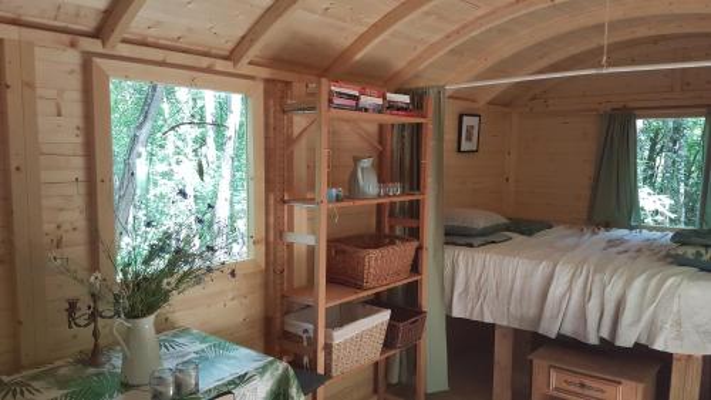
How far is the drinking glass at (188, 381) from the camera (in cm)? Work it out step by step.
Edge pixels: (186, 361), (186, 396)
True size ≈ 11.4 cm
Size in the image = 396 − 361 = 35 px
Focal length ≈ 520 px
Distance from the camera = focal length × true size / size in the image = 520 × 11.4 / 35 = 169.4 cm
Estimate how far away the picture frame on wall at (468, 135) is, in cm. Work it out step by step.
Edge pixels: (470, 113), (467, 152)
True size ≈ 35.1 cm
Size in the image = √((470 − 467)² + (152 − 113)²) = 39 px
Distance from the camera = focal length × true size / size in the image = 520 × 35.1 / 39 = 468.0 cm
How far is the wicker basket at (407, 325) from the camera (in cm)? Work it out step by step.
Edge pixels: (405, 307), (398, 349)
True size ≈ 26.5 cm
Size in the image = √((405 − 398)² + (349 − 307)²) = 43 px
Distance from the camera = focal length × true size / size in the image = 520 × 26.5 / 43 = 320.5 cm
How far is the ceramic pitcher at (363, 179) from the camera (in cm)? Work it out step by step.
Edge pixels: (363, 156), (363, 197)
True size ≈ 23.1 cm
Size in the image = 197 − 156 = 41 px
Distance from the camera = focal length × true size / size in the image = 520 × 23.1 / 41 = 293.0 cm
